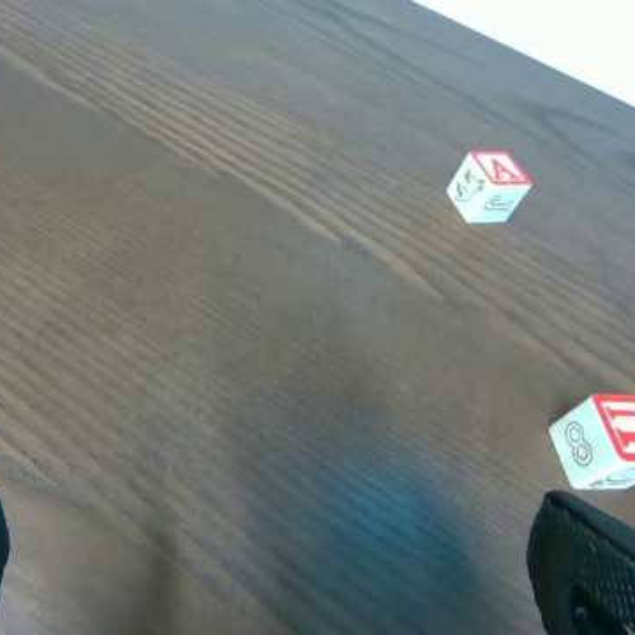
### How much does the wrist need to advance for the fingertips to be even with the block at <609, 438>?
Around 4.5 in to go.

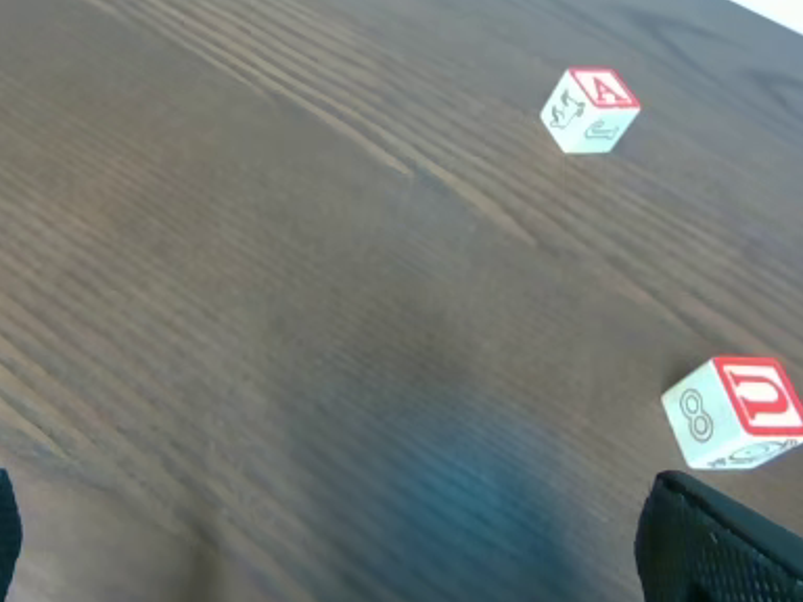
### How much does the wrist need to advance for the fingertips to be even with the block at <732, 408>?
Around 4.5 in to go.

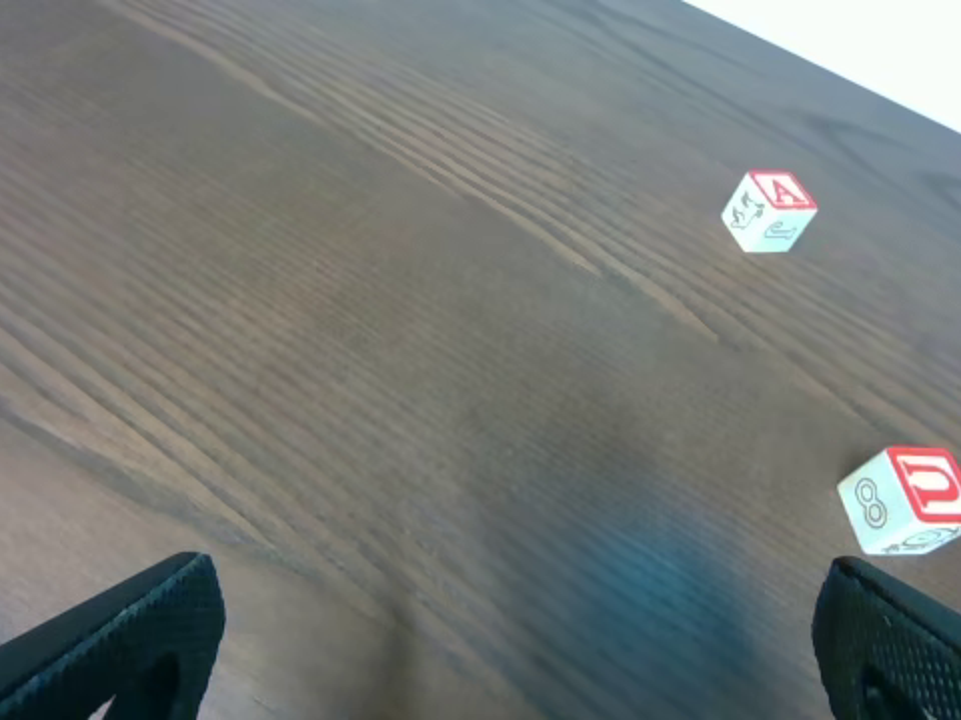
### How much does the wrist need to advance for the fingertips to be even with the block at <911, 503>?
Around 4.5 in to go.

